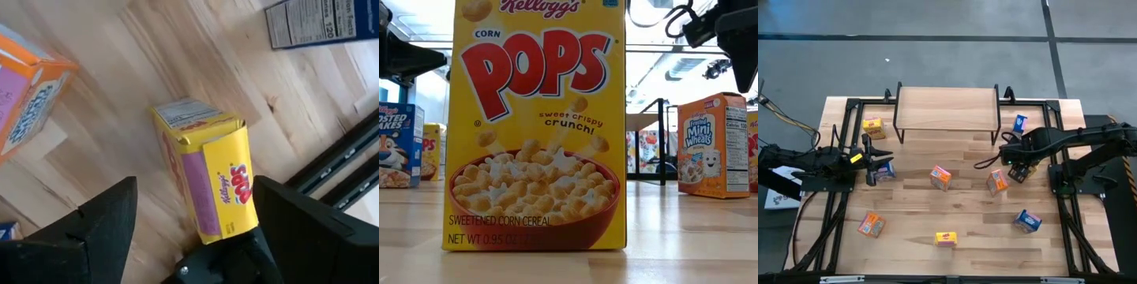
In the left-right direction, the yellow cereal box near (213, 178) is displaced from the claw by 1.1 centimeters to the right.
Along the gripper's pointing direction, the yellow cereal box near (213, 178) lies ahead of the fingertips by 3.0 centimeters.
